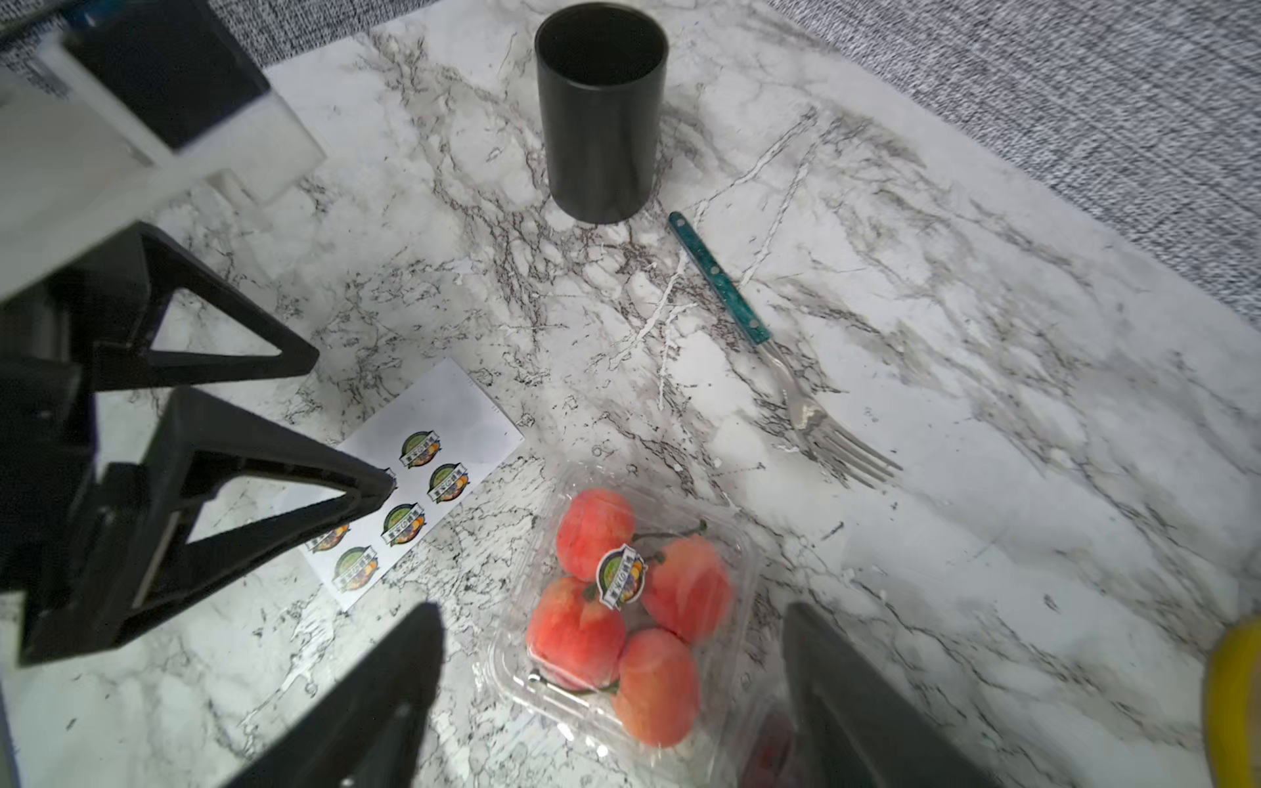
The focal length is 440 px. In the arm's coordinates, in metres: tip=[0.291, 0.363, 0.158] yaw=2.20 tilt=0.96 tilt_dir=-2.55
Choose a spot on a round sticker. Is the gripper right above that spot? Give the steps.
Round sticker: pixel (619, 576)
Spot straight below the gripper: (604, 637)
Offset right in the image ≈ 0.006 m
Offset up in the image ≈ 0.022 m
Image right, in the arm's axes = (cos(yaw), sin(yaw)) = (cos(2.20), sin(2.20)) = (-0.589, 0.808)
Image up, in the arm's axes = (-sin(yaw), cos(yaw)) = (-0.808, -0.589)
Move = offset right · image right + offset up · image up = 0.006 · (-0.589, 0.808) + 0.022 · (-0.808, -0.589) = (-0.021, -0.008) m
Target = tip + move = (0.291, 0.363) + (-0.021, -0.008) = (0.270, 0.355) m
Length of the move = √((-0.021)² + (-0.008)²) = 0.022 m
Lined up (within 0.02 m)? 0.022 ≥ 0.02, so no
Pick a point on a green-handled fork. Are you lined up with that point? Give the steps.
Green-handled fork: pixel (750, 326)
Spot straight below the gripper: (604, 637)
Offset right in the image ≈ 0.094 m
Offset up in the image ≈ 0.169 m
Image right, in the arm's axes = (cos(yaw), sin(yaw)) = (cos(2.20), sin(2.20)) = (-0.589, 0.808)
Image up, in the arm's axes = (-sin(yaw), cos(yaw)) = (-0.808, -0.589)
Move = offset right · image right + offset up · image up = 0.094 · (-0.589, 0.808) + 0.169 · (-0.808, -0.589) = (-0.192, -0.024) m
Target = tip + move = (0.291, 0.363) + (-0.192, -0.024) = (0.099, 0.339) m
Length of the move = √((-0.192)² + (-0.024)²) = 0.193 m
Lined up (within 0.02 m)? 0.193 ≥ 0.02, so no
